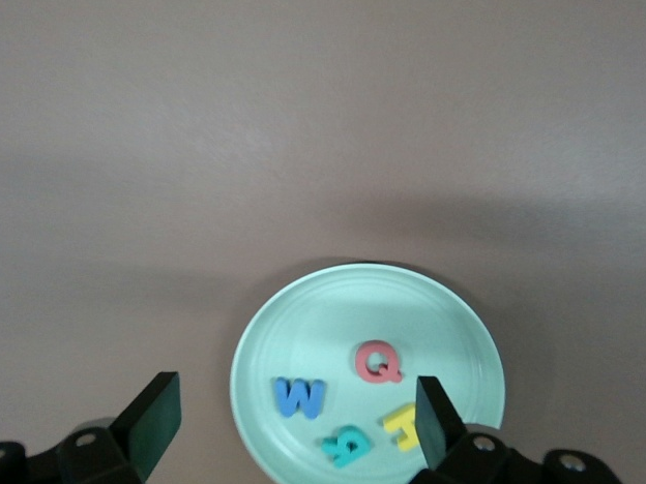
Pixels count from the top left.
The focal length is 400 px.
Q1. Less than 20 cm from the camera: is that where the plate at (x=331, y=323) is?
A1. no

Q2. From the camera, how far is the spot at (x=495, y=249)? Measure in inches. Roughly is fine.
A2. 12 in from the camera.

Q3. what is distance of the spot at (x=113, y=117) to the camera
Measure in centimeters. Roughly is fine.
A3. Depth: 30 cm.

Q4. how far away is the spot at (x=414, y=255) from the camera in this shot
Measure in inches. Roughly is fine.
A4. Estimated at 12 in.

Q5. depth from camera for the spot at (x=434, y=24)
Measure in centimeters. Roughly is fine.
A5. The depth is 28 cm.

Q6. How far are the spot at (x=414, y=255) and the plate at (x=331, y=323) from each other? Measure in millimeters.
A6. About 82 mm apart.

